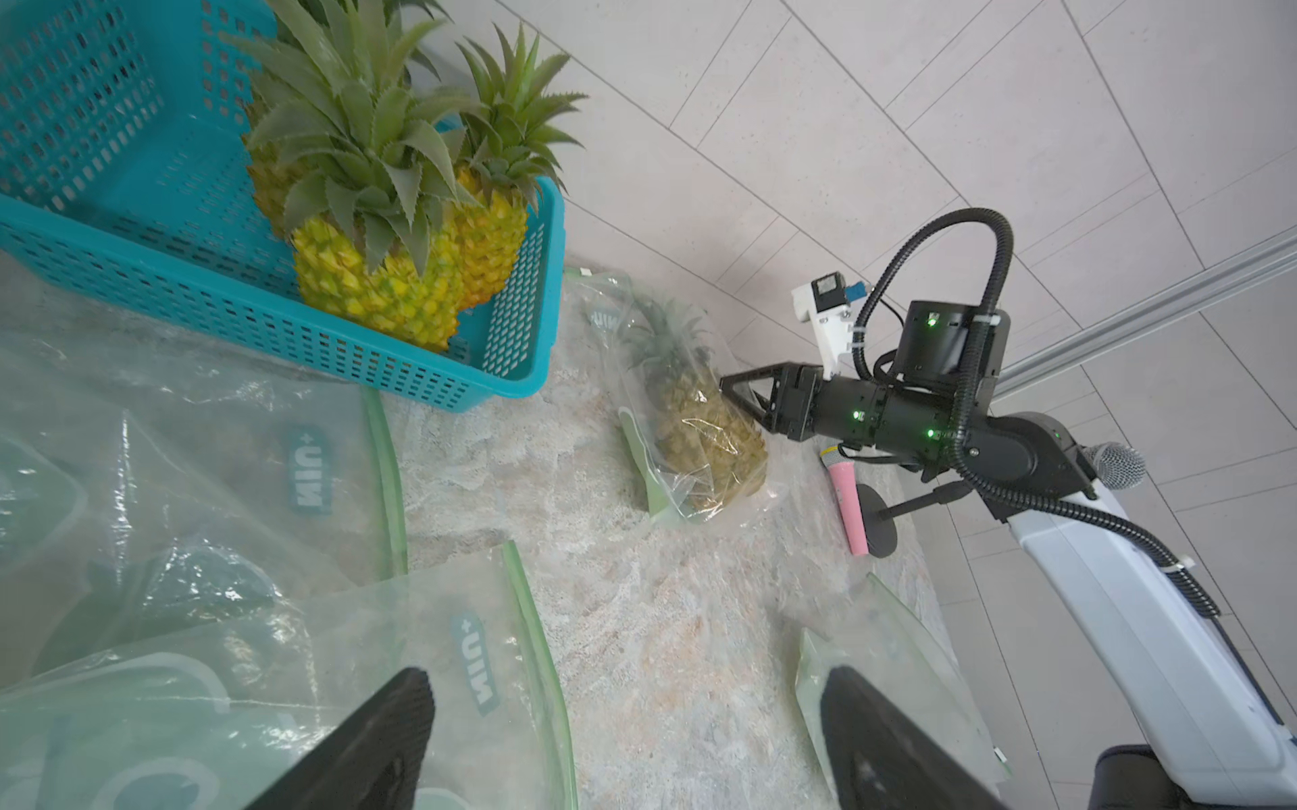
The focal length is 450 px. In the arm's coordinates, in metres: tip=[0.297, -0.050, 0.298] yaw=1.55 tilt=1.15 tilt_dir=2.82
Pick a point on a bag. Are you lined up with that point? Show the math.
Bag: at (700, 448)
Where the gripper would land if lowered straight down: (388, 727)
Error right in the picture ≈ 0.210 m
Error up in the picture ≈ 0.218 m
Picture right, in the arm's axes = (cos(yaw), sin(yaw)) = (cos(1.55), sin(1.55)) = (0.021, 1.000)
Picture up, in the arm's axes = (-sin(yaw), cos(yaw)) = (-1.000, 0.021)
Move = error right × picture right + error up × picture up = 0.210 × (0.021, 1.000) + 0.218 × (-1.000, 0.021) = (-0.214, 0.215) m
Target = tip + move = (0.297, -0.050) + (-0.214, 0.215) = (0.083, 0.165) m
Distance to move = √((-0.214)² + 0.215²) = 0.303 m
Lined up (within 0.02 m)? 0.303 ≥ 0.02, so no
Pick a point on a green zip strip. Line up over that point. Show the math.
Green zip strip: at (385, 453)
Where the gripper would land if lowered straight down: (388, 727)
Error right in the picture ≈ -0.051 m
Error up in the picture ≈ 0.169 m
Picture right, in the arm's axes = (cos(yaw), sin(yaw)) = (cos(1.55), sin(1.55)) = (0.021, 1.000)
Picture up, in the arm's axes = (-sin(yaw), cos(yaw)) = (-1.000, 0.021)
Move = error right × picture right + error up × picture up = -0.051 × (0.021, 1.000) + 0.169 × (-1.000, 0.021) = (-0.170, -0.047) m
Target = tip + move = (0.297, -0.050) + (-0.170, -0.047) = (0.127, -0.097) m
Distance to move = √((-0.170)² + (-0.047)²) = 0.176 m
Lined up to begin with (within 0.02 m)? 0.176 ≥ 0.02, so no
